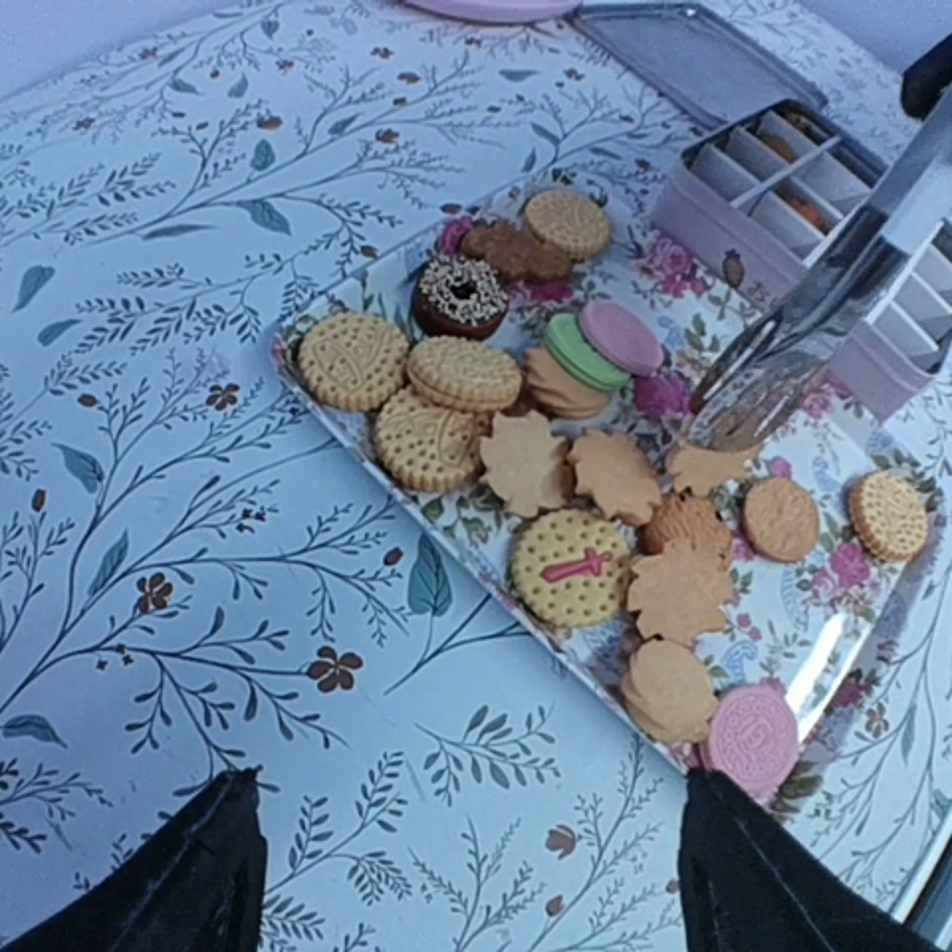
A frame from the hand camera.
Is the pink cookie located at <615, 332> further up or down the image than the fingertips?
up
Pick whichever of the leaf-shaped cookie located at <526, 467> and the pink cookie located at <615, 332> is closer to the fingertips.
the leaf-shaped cookie
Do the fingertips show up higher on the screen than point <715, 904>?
yes
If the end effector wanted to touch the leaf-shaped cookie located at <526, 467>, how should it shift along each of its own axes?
right 2.1 cm, then down 2.6 cm, then forward 17.5 cm
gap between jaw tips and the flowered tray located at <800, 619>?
22.8 cm
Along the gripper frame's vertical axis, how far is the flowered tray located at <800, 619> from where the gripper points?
down 8.9 cm
